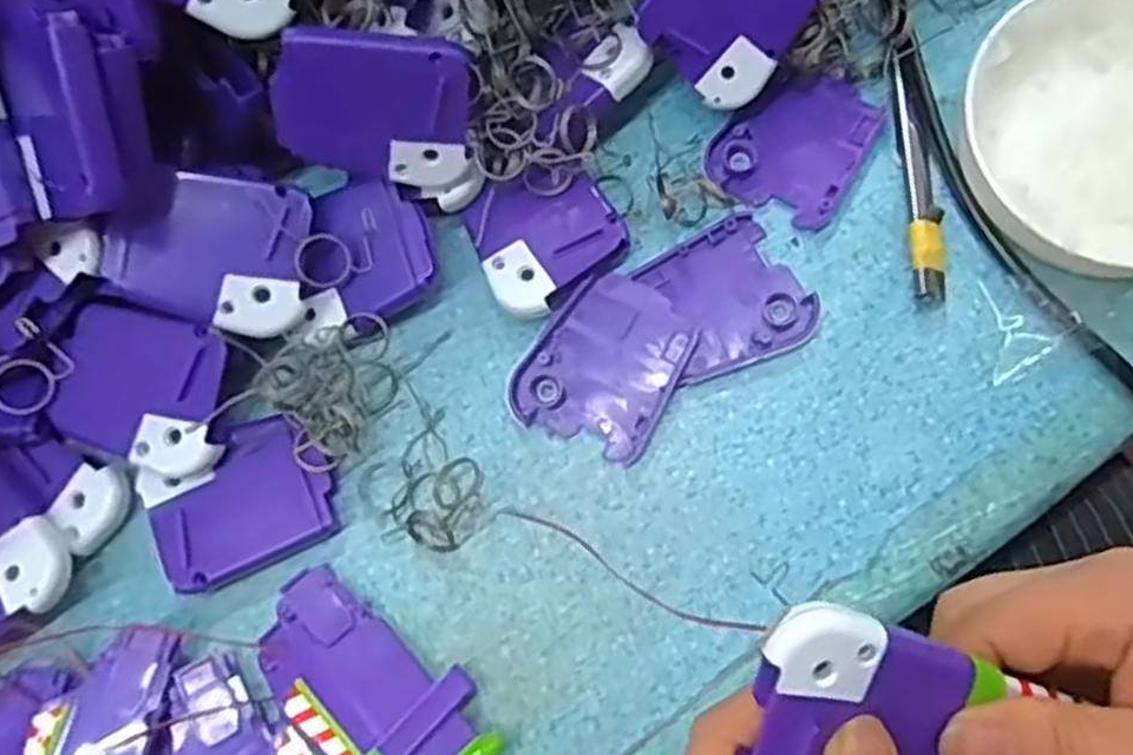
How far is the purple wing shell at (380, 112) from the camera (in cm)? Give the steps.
Endpoints: (270, 105), (471, 105)
Real size: about 6.7 cm
Size in the image = 471 - 270 = 201 px
Focal length: about 910 px
Depth = focal length * real size / size in the image = 910 * 6.7 / 201 = 30.3 cm
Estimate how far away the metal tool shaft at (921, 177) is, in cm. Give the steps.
Endpoints: (900, 56), (929, 301)
Real size: about 9.1 cm
Size in the image = sqrt((929 - 900)^2 + (301 - 56)^2) = 247 px
Depth = focal length * real size / size in the image = 910 * 9.1 / 247 = 33.5 cm
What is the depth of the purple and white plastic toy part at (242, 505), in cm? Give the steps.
Endpoints: (156, 545), (331, 464)
Real size: about 6.7 cm
Size in the image = sqrt((331 - 156)^2 + (545 - 464)^2) = 193 px
Depth = focal length * real size / size in the image = 910 * 6.7 / 193 = 31.6 cm
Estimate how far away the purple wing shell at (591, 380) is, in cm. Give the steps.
Endpoints: (639, 281), (559, 438)
Real size: about 6.3 cm
Size in the image = sqrt((639 - 559)^2 + (438 - 281)^2) = 176 px
Depth = focal length * real size / size in the image = 910 * 6.3 / 176 = 32.6 cm
